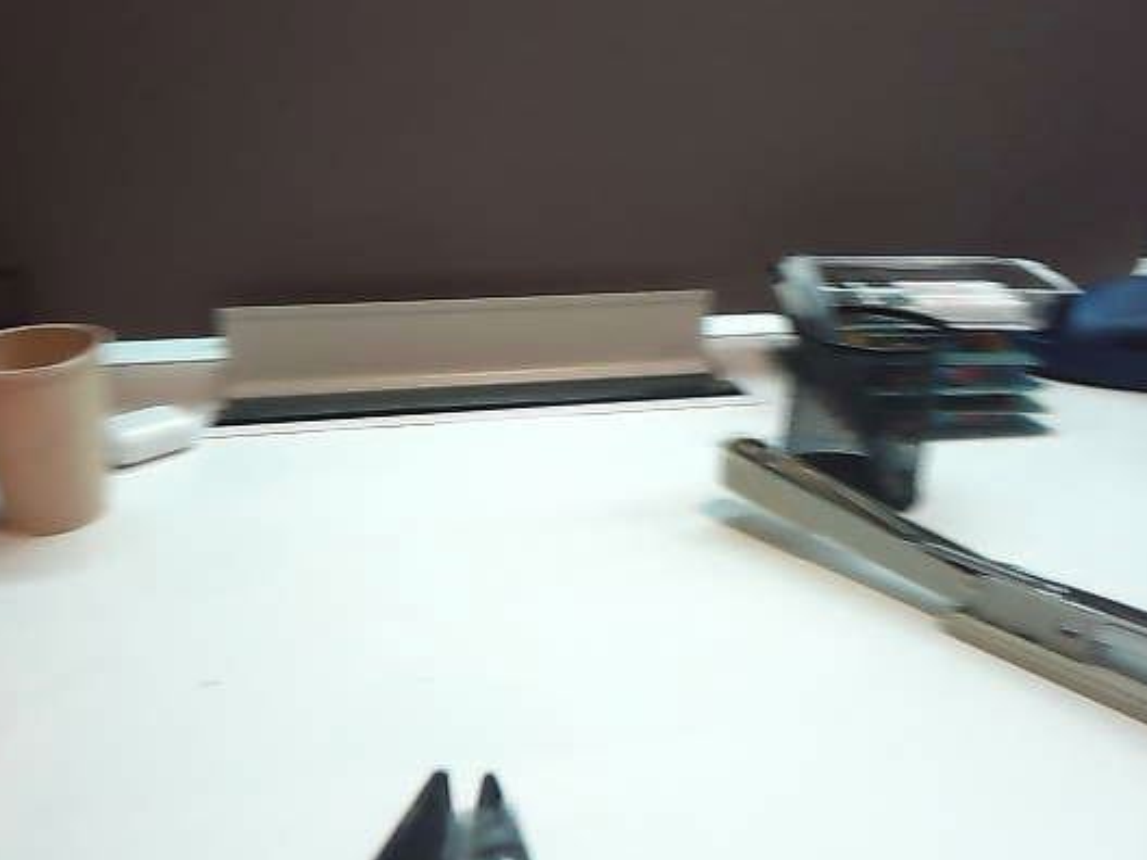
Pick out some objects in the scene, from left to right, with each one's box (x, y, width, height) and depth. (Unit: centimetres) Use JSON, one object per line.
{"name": "white plastic object", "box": [104, 404, 100, 63], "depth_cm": 59.1}
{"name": "black mesh pen holder", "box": [782, 306, 169, 204], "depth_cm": 53.1}

